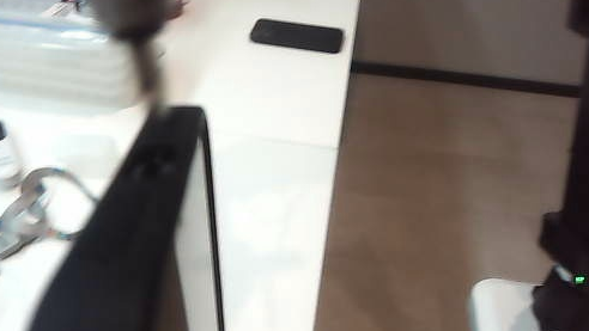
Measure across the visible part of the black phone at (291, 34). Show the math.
True size ≈ 16.4 cm
Edges: (252, 29), (341, 41)
Apparent size = √((341 - 252)² + (41 - 29)²) = 90 px
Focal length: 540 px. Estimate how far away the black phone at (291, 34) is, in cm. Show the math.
Depth = focal length × true size / apparent size = 540 × 16.4 / 90 = 98.4 cm
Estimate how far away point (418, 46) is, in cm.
231.7
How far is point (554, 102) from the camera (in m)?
2.320
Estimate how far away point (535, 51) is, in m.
2.228
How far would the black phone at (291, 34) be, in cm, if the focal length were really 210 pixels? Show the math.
Depth = focal length × true size / apparent size = 210 × 16.4 / 90 = 38.3 cm
